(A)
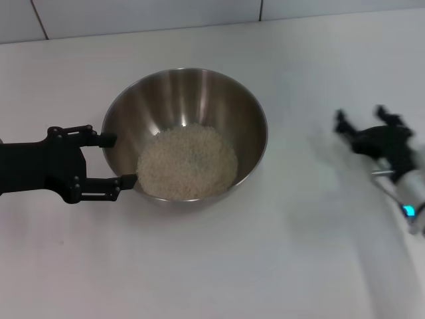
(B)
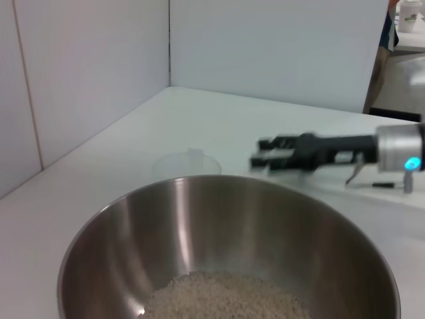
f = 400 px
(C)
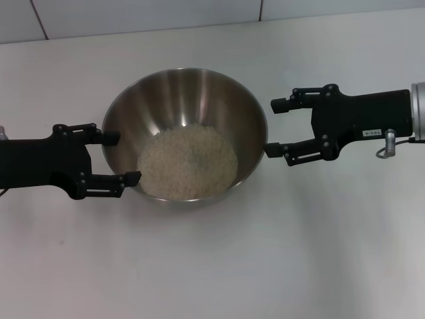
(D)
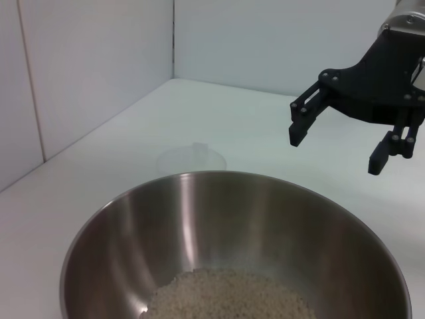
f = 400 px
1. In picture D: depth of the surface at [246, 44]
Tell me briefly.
Around 30.9in.
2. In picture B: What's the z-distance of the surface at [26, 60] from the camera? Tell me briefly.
About 18.8in from the camera.
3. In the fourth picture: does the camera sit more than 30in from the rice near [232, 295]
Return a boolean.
false
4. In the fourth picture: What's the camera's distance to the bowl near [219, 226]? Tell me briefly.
Its depth is about 15.0in.
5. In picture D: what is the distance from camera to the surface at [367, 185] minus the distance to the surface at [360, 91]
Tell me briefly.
Close to 7.7in.
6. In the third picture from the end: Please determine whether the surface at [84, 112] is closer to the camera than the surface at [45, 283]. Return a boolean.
false
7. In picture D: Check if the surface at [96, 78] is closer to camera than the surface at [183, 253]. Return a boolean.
false
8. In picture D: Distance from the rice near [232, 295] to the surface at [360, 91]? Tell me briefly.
~8.0in
